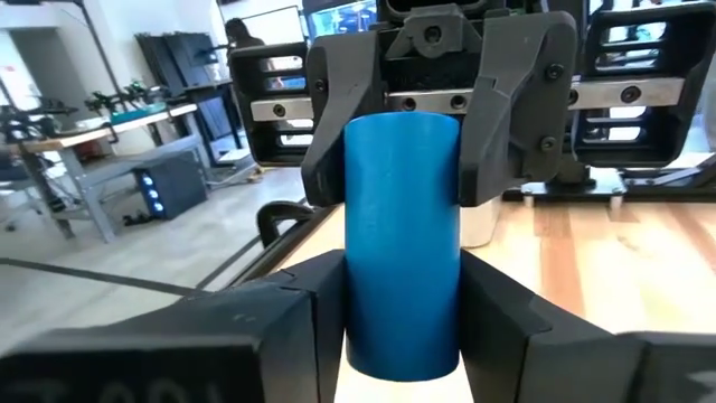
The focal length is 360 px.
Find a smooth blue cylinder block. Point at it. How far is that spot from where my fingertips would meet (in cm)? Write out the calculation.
Where the fingertips would meet: pixel (395, 268), depth: about 11.0 cm
Smooth blue cylinder block: pixel (399, 246), depth: about 8.6 cm
Forward = object depth - fingertip depth = 8.6 - 11.0 = -2.4 cm
Right of the fingertips: about -0.1 cm
Down from the fingertips: about -0.9 cm
Distance = sqrt(forward^2 + right^2 + down^2) = sqrt((-2.4)^2 + (-0.1)^2 + (-0.9)^2) = 2.6 cm
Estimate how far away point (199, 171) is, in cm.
331.5
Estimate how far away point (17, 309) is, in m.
2.122
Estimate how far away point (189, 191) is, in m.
3.231
